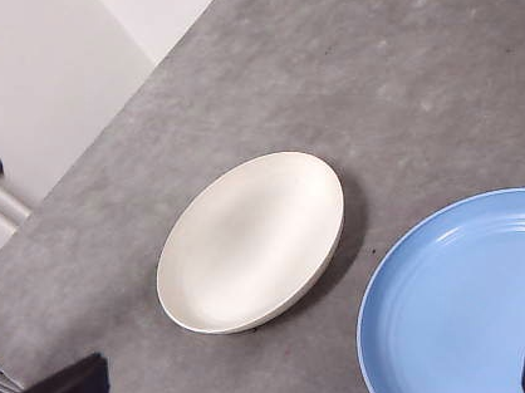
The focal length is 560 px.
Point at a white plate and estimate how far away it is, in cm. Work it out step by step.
Location: (253, 241)
Edges: (175, 320), (328, 167)
Span in the image = sqrt((328 - 175)^2 + (320 - 167)^2) = 216 px
True span ≈ 19.3 cm
Distance from the camera = focal length * true span / span in the image = 560 * 19.3 / 216 = 50.0 cm
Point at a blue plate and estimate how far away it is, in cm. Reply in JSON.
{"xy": [510, 273], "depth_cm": 39.9}
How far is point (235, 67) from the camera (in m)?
0.77
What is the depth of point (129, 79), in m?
1.46
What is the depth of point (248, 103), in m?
0.70
